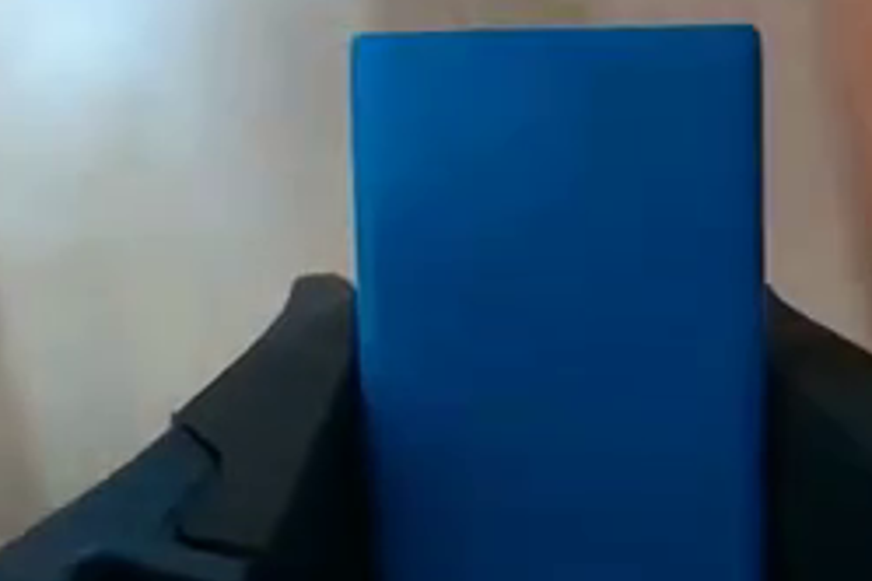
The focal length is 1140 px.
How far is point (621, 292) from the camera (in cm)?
8.2
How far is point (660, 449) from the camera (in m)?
0.082
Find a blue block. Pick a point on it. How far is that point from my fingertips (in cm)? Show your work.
Where the fingertips would meet: at (532, 339), depth ≈ 11.0 cm
Blue block: at (562, 257), depth ≈ 8.1 cm
Forward = object depth - fingertip depth = 8.1 - 11.0 = -2.9 cm
Right of the fingertips ≈ 0.0 cm
Down from the fingertips ≈ -1.1 cm
Total distance = sqrt(forward^2 + right^2 + down^2) = sqrt((-2.9)^2 + 0.0^2 + (-1.1)^2) = 3.1 cm
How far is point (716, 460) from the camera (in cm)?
8.2
